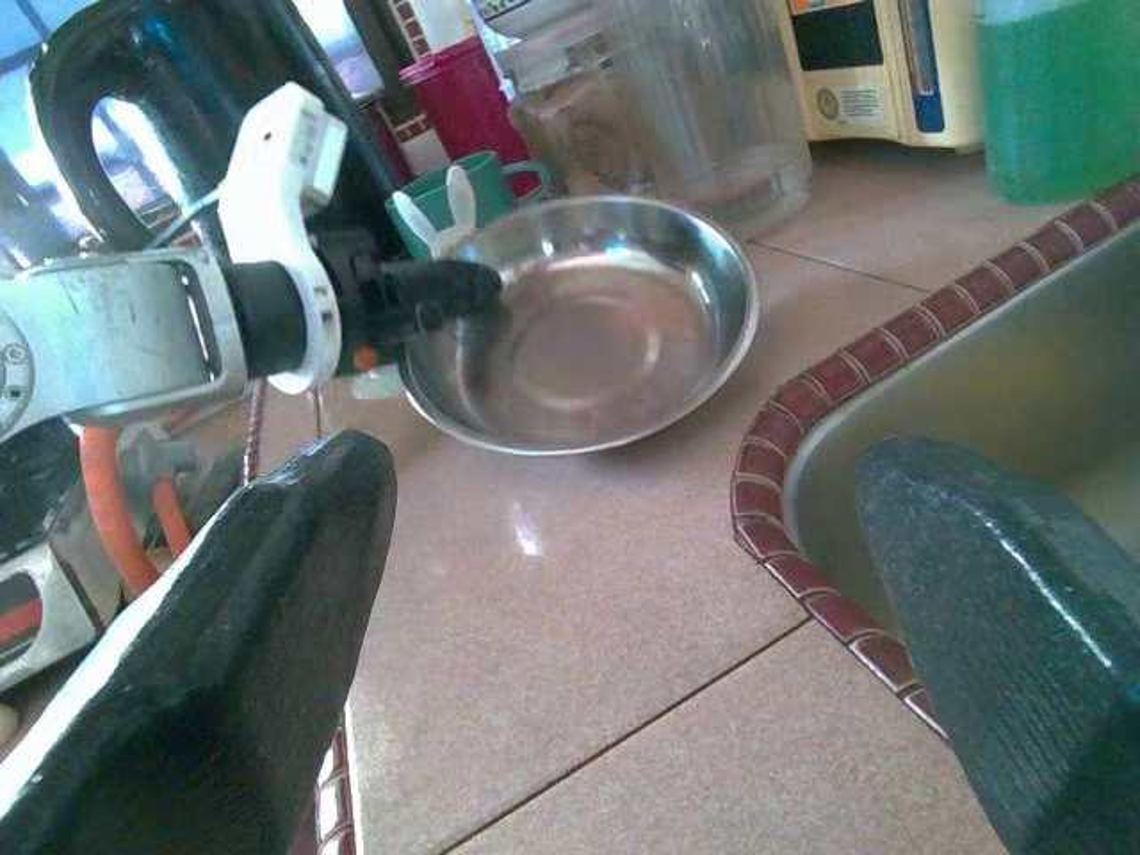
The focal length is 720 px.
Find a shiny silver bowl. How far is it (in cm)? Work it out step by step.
Pixel: (627, 316)
Edge pixels: (429, 335), (758, 313)
Span in the image = √((758 − 429)² + (335 − 313)²) = 330 px
True span ≈ 15.0 cm
Distance from the camera = focal length × true span / span in the image = 720 × 15.0 / 330 = 32.7 cm
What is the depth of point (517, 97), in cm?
49.5
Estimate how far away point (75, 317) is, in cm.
24.4
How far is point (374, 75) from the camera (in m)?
0.920
